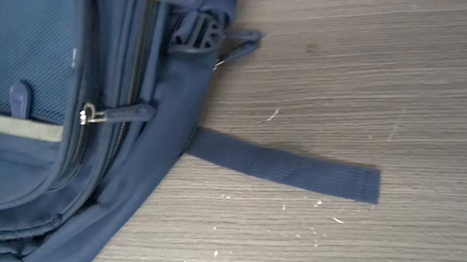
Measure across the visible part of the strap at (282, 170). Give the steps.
Physical size ≈ 2.3 cm
Edge pixels: (280, 183), (287, 152)
Apparent size = √((287 − 280)² + (183 − 152)²) = 32 px
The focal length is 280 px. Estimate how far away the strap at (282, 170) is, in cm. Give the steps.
Distance from the camera = focal length × physical size ÷ apparent size = 280 × 2.3 ÷ 32 = 20.1 cm
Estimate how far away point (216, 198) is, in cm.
22.3
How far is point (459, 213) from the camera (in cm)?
19.8
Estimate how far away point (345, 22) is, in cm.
23.0
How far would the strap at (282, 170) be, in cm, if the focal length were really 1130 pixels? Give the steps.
Distance from the camera = focal length × physical size ÷ apparent size = 1130 × 2.3 ÷ 32 = 81.2 cm
